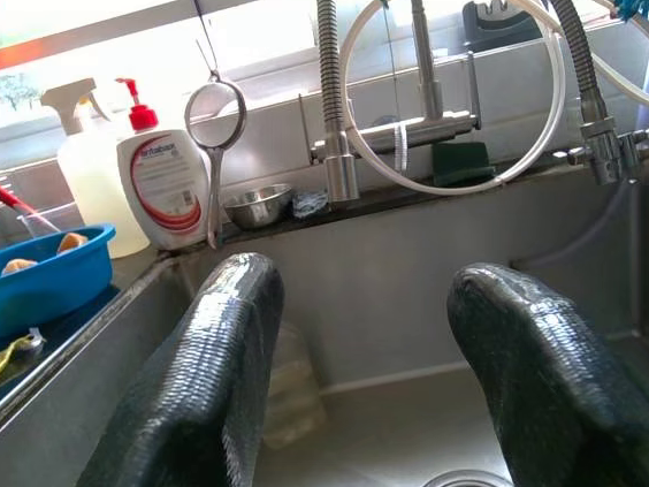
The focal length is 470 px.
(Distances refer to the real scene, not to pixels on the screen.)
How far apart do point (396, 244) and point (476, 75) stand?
210mm

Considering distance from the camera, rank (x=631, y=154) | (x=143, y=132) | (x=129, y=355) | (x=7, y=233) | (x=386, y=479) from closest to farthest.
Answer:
(x=631, y=154)
(x=129, y=355)
(x=386, y=479)
(x=143, y=132)
(x=7, y=233)

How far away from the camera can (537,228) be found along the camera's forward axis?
50.6 cm

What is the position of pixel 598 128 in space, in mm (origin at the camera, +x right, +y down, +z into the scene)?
(218, -92, 355)

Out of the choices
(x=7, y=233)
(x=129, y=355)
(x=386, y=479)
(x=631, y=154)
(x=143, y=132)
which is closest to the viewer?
(x=631, y=154)

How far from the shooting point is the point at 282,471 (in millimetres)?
492

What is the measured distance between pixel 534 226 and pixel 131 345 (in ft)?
1.418

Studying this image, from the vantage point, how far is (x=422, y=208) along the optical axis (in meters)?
0.506

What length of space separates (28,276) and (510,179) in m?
0.452

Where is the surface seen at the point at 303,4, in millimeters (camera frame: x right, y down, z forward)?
(-25, -280, 535)

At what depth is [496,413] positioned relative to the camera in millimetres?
83

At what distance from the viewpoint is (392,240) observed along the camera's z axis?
0.520 meters

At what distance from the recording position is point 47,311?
15.39 inches

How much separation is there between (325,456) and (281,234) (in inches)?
9.83

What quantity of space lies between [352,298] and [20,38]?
1.643 feet

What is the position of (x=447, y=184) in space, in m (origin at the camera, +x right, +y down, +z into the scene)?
(0.133, -0.064, 0.493)

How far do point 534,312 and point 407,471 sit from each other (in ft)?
1.456

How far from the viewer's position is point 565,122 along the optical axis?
50.2cm

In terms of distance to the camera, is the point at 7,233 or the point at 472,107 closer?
the point at 472,107

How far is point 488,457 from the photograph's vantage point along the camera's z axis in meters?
0.445

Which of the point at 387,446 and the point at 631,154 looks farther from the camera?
the point at 387,446

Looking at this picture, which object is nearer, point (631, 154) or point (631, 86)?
point (631, 154)

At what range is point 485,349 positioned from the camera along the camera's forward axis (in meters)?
0.086
